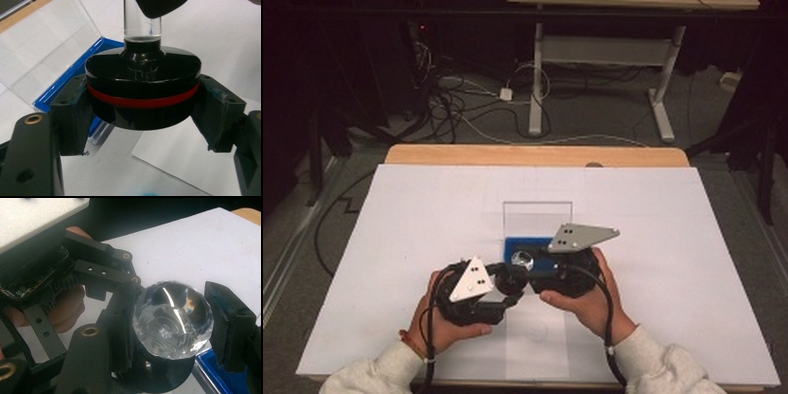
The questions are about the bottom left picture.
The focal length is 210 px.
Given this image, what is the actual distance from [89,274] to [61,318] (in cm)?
5.4

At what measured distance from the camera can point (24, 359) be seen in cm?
12.0

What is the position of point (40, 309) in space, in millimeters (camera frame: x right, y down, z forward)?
(-55, 8, 134)

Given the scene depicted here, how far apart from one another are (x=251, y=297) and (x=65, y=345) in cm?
25.9

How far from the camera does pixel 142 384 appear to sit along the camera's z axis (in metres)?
0.10

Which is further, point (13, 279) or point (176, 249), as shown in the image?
point (176, 249)

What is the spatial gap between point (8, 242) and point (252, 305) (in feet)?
0.92

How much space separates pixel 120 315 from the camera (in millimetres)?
77

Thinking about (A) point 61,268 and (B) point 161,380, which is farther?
(A) point 61,268

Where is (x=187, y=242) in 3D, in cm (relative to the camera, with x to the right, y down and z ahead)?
(11.7, -10.8, 40.6)

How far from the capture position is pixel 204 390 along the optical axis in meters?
0.20

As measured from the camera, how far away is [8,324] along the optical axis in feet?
0.43

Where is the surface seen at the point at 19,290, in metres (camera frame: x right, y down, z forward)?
(-0.067, -0.004, 0.133)

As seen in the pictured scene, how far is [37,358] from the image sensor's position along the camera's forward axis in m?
0.26

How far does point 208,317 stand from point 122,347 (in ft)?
0.12

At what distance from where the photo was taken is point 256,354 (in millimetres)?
66

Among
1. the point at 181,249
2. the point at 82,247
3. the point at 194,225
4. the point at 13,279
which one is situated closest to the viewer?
the point at 13,279

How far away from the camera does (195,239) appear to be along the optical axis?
41.4 centimetres

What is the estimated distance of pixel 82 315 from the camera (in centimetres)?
30.3

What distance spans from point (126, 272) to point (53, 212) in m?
0.07

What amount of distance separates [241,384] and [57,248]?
7.72 inches

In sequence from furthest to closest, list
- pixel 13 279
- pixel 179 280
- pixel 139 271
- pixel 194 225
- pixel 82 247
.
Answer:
1. pixel 194 225
2. pixel 139 271
3. pixel 179 280
4. pixel 82 247
5. pixel 13 279

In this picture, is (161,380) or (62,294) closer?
(161,380)
